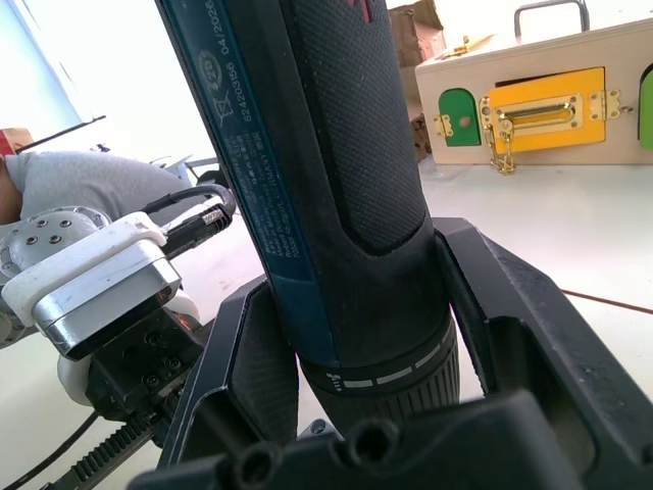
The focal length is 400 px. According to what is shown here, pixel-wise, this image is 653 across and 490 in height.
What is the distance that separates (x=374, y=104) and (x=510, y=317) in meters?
0.038

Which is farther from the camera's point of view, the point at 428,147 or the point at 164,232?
the point at 428,147

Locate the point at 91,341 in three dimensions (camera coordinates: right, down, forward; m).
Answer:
(-0.076, 0.032, 0.126)

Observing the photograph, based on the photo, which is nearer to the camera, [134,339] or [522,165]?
[134,339]

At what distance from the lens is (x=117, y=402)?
0.156 meters

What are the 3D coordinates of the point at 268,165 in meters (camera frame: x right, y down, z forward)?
(-0.009, -0.012, 0.061)

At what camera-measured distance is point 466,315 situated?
0.064 meters

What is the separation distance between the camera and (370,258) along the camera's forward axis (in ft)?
0.224

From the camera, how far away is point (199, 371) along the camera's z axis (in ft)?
0.218

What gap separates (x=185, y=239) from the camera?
0.142 m

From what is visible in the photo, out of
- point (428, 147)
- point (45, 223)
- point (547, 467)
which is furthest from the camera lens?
point (428, 147)

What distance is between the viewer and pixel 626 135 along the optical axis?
0.355 m

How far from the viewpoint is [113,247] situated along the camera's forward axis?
0.127 meters

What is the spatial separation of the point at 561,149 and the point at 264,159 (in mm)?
418

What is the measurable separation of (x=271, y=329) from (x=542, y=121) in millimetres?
398

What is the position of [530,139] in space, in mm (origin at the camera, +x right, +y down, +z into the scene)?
(201, -102, 399)

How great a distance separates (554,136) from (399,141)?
38.8 centimetres

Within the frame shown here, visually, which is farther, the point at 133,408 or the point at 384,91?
the point at 133,408

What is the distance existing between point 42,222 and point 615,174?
446mm

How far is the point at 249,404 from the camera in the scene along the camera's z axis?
6.4 centimetres

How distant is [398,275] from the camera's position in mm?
71

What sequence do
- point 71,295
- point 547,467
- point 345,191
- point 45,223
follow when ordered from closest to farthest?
point 547,467 → point 345,191 → point 71,295 → point 45,223

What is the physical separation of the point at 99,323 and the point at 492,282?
0.115m
